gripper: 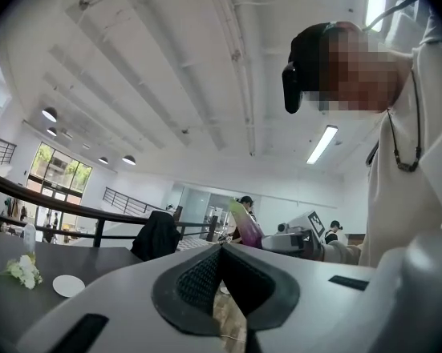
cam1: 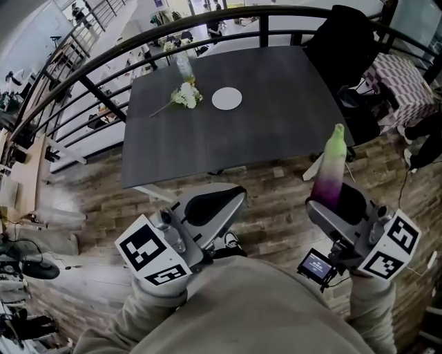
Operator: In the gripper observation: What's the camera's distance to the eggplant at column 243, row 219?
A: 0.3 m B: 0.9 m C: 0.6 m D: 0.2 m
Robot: D: 0.2 m
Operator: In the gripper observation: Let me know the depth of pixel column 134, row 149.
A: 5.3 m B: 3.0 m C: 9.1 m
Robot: A: 5.3 m
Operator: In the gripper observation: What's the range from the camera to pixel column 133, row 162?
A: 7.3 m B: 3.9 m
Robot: B: 3.9 m
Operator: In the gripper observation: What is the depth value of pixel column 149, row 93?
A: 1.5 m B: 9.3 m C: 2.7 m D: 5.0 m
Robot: C: 2.7 m
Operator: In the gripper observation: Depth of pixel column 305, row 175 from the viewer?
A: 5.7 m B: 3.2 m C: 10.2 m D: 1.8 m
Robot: B: 3.2 m
